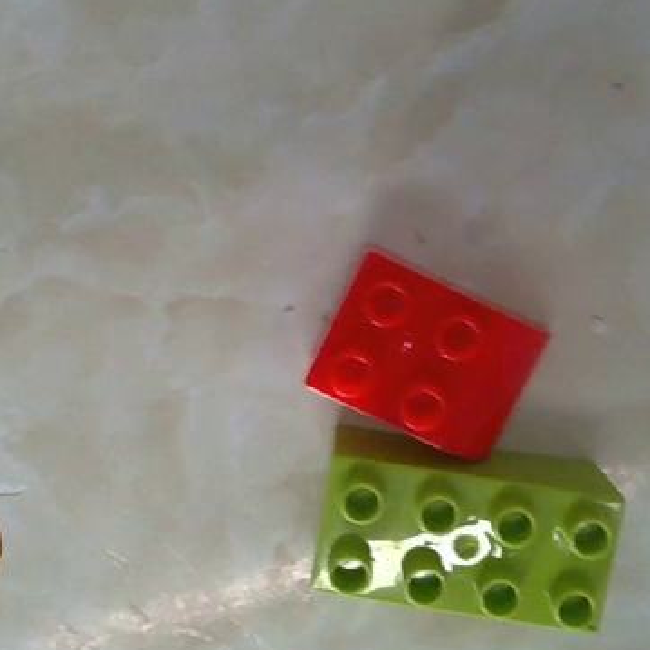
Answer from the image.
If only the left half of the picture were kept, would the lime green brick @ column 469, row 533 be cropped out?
Yes

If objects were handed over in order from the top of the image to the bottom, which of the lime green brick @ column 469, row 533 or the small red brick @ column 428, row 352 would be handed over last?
The lime green brick

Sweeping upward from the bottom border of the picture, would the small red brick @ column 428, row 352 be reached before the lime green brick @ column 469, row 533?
No

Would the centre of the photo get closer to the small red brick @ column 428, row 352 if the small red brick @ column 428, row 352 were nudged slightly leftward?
Yes

